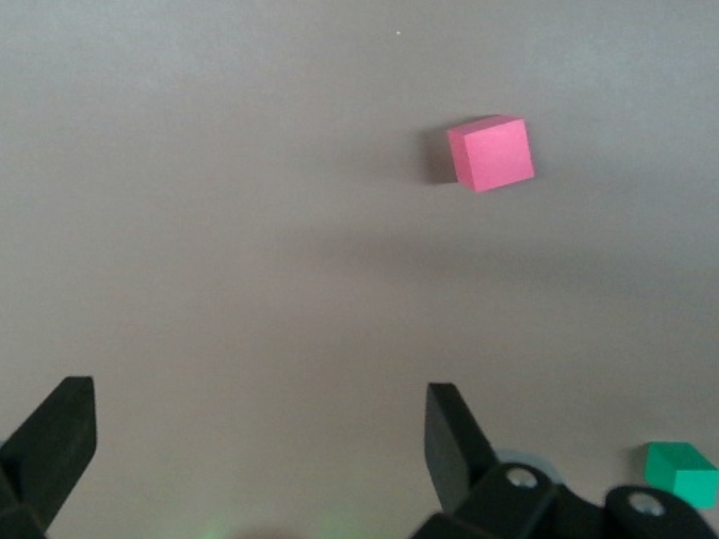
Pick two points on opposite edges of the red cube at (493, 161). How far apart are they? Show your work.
Real size ≈ 6.8 cm
Edges: (483, 120), (500, 186)
Size in the image = √((500 - 483)² + (186 - 120)²) = 68 px
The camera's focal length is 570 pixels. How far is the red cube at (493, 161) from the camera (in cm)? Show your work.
Depth = focal length · real size / size in the image = 570 · 6.8 / 68 = 57.0 cm
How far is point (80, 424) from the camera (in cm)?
14.2
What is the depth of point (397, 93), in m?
0.588
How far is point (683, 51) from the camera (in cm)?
57.9
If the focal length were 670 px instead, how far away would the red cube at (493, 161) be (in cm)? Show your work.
Depth = focal length · real size / size in the image = 670 · 6.8 / 68 = 67.0 cm
